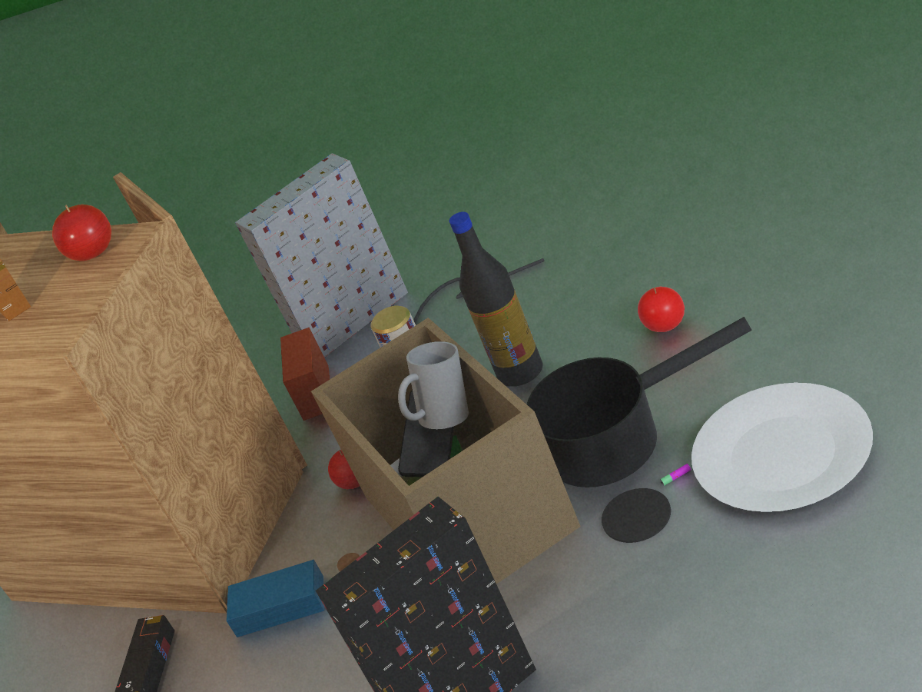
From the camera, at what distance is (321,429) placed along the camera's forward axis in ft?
7.860

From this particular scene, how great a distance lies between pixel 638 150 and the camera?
107.05 inches

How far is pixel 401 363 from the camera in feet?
7.032

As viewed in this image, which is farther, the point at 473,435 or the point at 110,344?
the point at 473,435

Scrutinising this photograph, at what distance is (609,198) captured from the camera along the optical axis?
2630 millimetres

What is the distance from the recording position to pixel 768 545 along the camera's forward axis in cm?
191.1

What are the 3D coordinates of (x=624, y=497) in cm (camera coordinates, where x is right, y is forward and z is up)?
(22.5, 205.3, -20.9)

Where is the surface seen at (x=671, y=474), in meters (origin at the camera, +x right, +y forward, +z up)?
(0.290, 2.049, -0.176)

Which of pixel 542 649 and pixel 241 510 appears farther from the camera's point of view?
pixel 241 510

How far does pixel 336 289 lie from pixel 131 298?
593 millimetres

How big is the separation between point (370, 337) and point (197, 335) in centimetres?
49.9

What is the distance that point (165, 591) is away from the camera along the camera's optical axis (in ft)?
7.070

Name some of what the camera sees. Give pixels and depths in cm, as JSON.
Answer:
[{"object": "plate", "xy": [782, 447], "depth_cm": 202.9}, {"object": "coaster", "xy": [636, 515], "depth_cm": 202.0}]

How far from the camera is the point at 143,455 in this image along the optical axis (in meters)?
1.978

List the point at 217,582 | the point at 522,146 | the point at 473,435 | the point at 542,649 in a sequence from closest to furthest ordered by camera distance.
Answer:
the point at 542,649 → the point at 217,582 → the point at 473,435 → the point at 522,146

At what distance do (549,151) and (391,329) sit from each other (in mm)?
653

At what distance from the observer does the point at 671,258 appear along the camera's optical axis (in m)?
2.438

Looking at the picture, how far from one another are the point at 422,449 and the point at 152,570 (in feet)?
1.402
